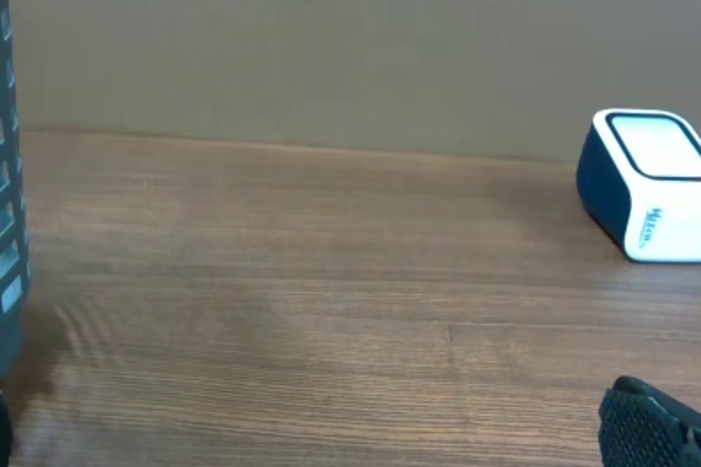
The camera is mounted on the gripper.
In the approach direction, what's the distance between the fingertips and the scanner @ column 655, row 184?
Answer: Close to 33.8 centimetres.
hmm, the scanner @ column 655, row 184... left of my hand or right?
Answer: My answer: right.
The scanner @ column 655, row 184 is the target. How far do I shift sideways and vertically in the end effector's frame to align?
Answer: Shift 27.1 centimetres right and 10.5 centimetres down.
